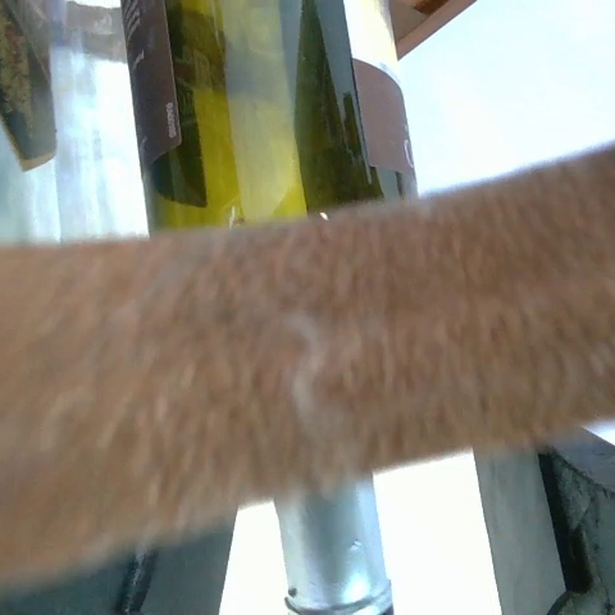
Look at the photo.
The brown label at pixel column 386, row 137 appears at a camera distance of 95 mm.
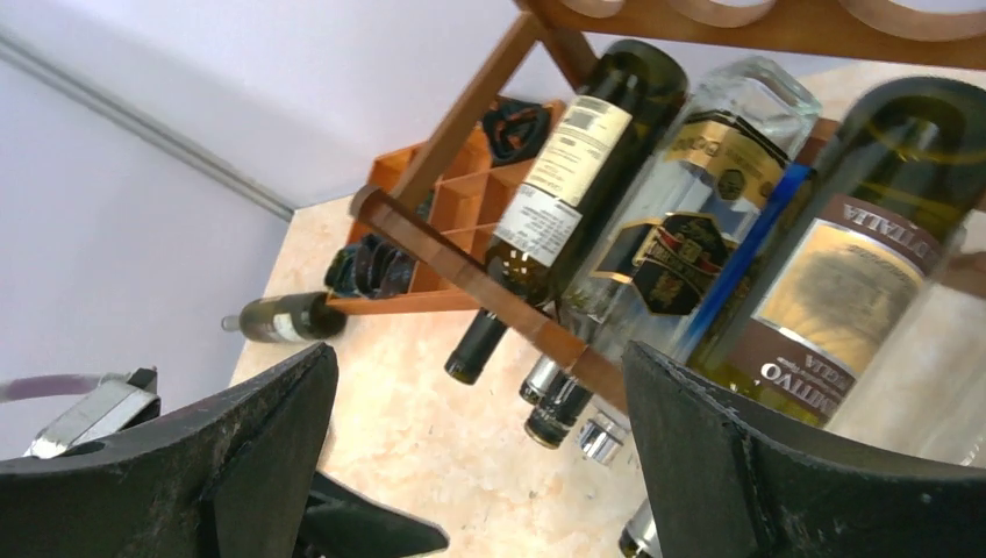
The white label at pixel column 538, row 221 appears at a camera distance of 371 mm.
